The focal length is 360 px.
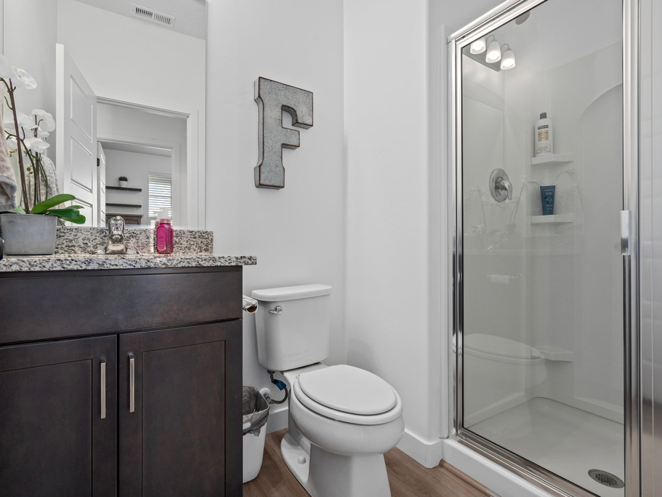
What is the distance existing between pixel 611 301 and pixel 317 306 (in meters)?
1.13

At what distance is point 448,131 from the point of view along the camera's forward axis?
1.64 m

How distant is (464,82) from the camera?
1.63 metres

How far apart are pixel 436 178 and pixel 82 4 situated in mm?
1589

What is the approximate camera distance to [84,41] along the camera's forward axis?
1.40 metres

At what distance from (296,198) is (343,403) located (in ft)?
3.49

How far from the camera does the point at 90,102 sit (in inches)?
56.0

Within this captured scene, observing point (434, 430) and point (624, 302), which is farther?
point (434, 430)

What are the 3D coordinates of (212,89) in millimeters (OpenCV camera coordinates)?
(-548, -734, 1660)

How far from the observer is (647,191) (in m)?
1.12

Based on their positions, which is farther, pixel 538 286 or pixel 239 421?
pixel 538 286

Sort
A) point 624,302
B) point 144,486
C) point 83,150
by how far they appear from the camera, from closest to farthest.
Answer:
point 144,486
point 624,302
point 83,150

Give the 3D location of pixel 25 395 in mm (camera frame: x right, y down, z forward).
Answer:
(-728, 350, 848)

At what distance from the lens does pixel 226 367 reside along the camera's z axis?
1119 millimetres

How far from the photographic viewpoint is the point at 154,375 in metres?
1.01

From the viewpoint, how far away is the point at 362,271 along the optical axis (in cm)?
197

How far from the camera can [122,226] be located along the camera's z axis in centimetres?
137

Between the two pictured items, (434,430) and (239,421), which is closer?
(239,421)

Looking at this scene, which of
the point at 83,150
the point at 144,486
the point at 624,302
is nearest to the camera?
the point at 144,486

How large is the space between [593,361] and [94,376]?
1.63 meters

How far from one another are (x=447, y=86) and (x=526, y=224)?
0.70 m

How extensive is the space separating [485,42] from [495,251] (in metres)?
0.91

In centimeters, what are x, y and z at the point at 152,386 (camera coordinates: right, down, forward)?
(-50, 39, 100)
